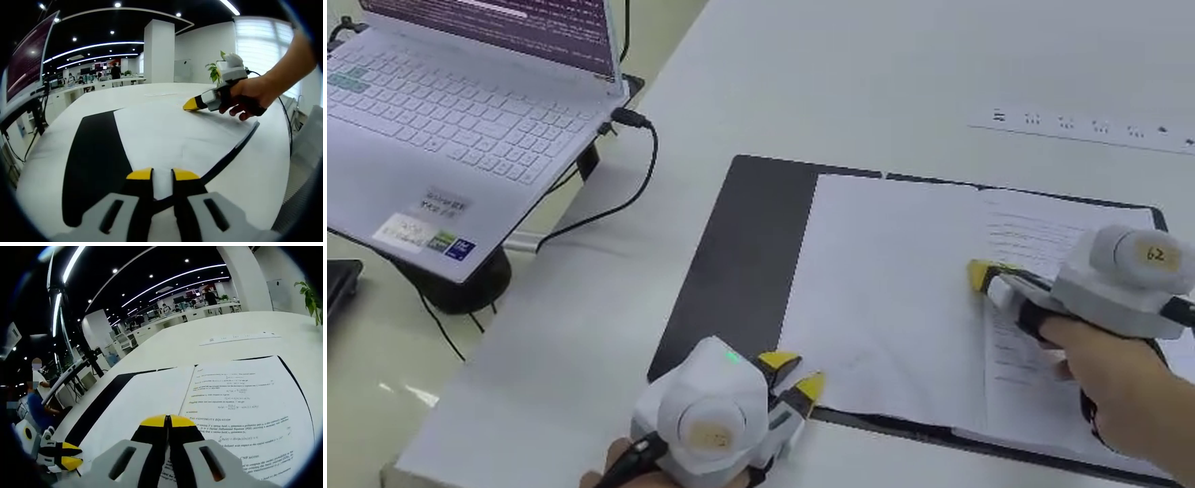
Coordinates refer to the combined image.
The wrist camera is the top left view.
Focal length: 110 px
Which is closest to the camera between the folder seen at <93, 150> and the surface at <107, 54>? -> The folder seen at <93, 150> is in front.
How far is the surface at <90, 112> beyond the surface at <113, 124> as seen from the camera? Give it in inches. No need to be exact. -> It's 3 inches farther away.
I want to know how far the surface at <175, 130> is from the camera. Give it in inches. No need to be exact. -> About 8 inches from the camera.
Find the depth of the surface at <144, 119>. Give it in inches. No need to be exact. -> 10 inches or so.
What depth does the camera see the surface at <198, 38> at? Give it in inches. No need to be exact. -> Close to 98 inches.
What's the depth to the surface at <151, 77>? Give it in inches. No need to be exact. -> I'd estimate 105 inches.
